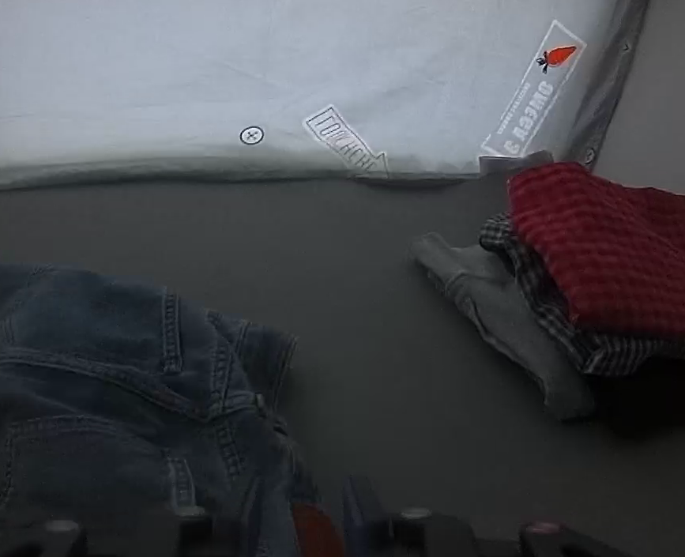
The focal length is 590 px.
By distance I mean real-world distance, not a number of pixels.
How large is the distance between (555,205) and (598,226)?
0.044 metres

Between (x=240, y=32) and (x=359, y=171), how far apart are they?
0.833 feet

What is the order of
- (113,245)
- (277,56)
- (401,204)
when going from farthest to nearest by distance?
(401,204), (277,56), (113,245)

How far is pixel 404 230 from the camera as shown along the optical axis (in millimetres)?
675

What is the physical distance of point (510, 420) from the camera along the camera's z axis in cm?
44.1

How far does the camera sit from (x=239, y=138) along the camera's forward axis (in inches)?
26.49

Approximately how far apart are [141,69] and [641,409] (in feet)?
1.886

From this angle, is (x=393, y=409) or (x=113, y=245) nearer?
(x=393, y=409)

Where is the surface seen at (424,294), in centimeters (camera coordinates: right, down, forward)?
(8.0, 1.5, 56.9)

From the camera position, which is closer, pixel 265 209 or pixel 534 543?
pixel 534 543

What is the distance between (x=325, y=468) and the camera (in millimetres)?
360

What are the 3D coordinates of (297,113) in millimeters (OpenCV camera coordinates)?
(-51, -197, 676)

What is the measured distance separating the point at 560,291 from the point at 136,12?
47.8 centimetres

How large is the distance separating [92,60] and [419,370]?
17.51 inches

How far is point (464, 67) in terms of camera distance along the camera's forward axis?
2.307 ft

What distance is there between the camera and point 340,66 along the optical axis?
2.128 ft

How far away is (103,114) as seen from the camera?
58.7cm

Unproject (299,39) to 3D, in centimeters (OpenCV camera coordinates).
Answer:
(-4.4, -26.5, 61.1)

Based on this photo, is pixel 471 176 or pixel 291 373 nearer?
pixel 291 373

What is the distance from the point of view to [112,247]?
51.7cm

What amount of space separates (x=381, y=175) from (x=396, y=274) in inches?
8.96

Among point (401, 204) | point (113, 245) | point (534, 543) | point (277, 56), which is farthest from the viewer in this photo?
point (401, 204)

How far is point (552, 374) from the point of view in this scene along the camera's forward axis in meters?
0.442
